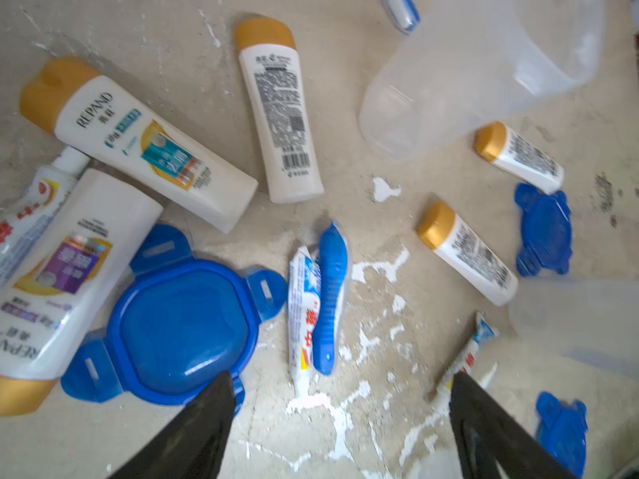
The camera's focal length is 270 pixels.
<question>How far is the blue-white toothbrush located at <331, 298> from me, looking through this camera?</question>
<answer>It's 20.4cm away.</answer>
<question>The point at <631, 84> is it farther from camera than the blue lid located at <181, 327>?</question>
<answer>Yes</answer>
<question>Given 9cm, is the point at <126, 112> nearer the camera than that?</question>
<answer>No</answer>
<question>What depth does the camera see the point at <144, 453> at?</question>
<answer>It's about 6.6cm away.</answer>
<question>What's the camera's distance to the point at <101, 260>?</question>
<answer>The camera is 15.8cm from the point at <101, 260>.</answer>
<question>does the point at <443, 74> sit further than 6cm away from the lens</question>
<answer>Yes</answer>
